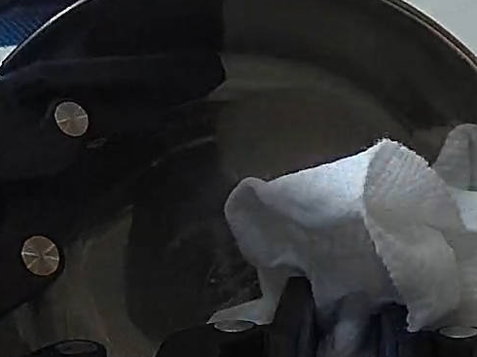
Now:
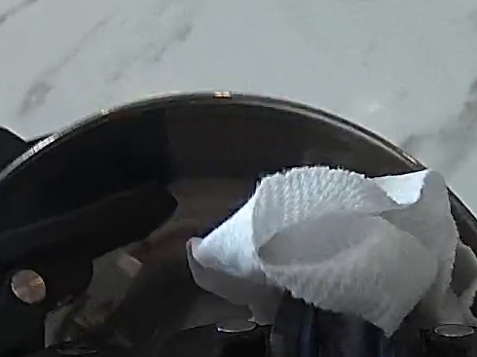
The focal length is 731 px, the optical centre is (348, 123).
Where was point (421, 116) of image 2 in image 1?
hidden
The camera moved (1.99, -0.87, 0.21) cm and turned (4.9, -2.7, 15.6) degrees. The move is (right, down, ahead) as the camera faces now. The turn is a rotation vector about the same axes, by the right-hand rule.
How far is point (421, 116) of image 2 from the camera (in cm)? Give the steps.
Match in image 1: hidden, so can't triangulate
Depth by eye ≈ 26.6 cm
